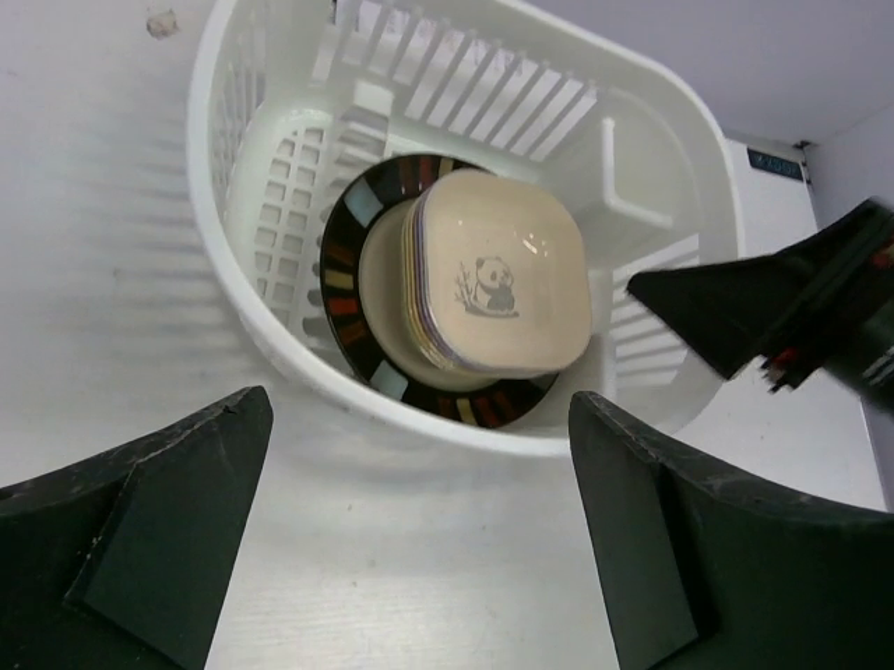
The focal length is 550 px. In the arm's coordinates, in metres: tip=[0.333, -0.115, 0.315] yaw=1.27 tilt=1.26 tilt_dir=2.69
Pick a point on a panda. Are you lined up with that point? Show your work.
Panda: pixel (495, 279)
Spot straight below the gripper: (268, 483)
Offset right in the picture ≈ 0.135 m
Offset up in the picture ≈ 0.145 m
Picture right, in the arm's axes = (cos(yaw), sin(yaw)) = (cos(1.27), sin(1.27)) = (0.296, 0.955)
Picture up, in the arm's axes = (-sin(yaw), cos(yaw)) = (-0.955, 0.296)
Move = offset right * picture right + offset up * picture up = 0.135 * (0.296, 0.955) + 0.145 * (-0.955, 0.296) = (-0.099, 0.172) m
Target = tip + move = (0.333, -0.115) + (-0.099, 0.172) = (0.234, 0.057) m
Length of the move = sqrt((-0.099)^2 + 0.172^2) = 0.198 m
Lined up (within 0.02 m)? 0.198 >= 0.02, so no
